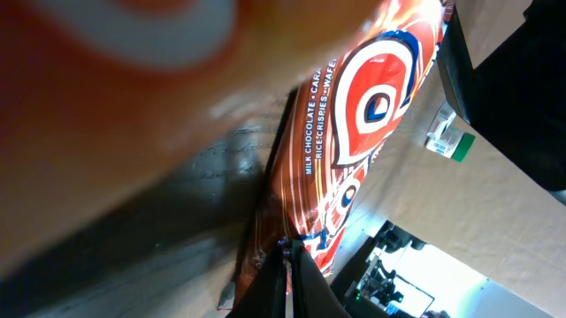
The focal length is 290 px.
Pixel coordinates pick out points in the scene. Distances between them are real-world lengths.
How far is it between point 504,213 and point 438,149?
30.0 centimetres

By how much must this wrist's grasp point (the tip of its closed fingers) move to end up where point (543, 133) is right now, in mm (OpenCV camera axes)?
(95, -43, 8)

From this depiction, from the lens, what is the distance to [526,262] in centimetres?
71.3

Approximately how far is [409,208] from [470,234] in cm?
16.7

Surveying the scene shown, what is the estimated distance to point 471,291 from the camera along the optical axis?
247.9cm

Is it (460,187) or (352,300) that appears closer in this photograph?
(352,300)

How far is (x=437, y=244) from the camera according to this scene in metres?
0.81

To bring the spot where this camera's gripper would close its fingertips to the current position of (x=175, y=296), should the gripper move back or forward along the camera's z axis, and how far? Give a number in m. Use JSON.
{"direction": "back", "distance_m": 0.019}

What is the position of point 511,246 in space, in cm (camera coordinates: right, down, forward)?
(58.1, 22.2, 72.8)

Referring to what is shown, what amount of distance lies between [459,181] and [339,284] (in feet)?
1.78

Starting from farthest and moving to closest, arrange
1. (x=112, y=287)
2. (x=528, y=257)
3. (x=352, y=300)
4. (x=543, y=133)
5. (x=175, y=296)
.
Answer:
(x=528, y=257) → (x=352, y=300) → (x=543, y=133) → (x=175, y=296) → (x=112, y=287)

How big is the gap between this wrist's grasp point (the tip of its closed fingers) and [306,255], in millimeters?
15

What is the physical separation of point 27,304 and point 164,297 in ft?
0.10

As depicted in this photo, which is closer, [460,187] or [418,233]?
[460,187]

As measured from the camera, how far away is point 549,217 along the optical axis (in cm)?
68.9

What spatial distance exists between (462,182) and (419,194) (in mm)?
114

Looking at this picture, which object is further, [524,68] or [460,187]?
[460,187]

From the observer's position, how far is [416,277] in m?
2.62

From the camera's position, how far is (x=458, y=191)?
78.3 cm

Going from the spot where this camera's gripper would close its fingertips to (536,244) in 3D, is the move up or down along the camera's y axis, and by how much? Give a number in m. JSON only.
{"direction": "down", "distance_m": 0.177}

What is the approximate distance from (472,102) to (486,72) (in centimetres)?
1.3

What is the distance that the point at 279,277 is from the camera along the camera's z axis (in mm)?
74

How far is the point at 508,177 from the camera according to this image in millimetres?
724

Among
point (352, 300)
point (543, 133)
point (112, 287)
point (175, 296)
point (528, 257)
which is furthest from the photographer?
point (528, 257)

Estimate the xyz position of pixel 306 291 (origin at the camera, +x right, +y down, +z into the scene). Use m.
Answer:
(0.005, 0.030, 0.064)

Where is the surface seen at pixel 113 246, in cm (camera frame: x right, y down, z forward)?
(-3.1, 1.6, 5.1)

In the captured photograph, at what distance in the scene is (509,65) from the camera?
0.390ft
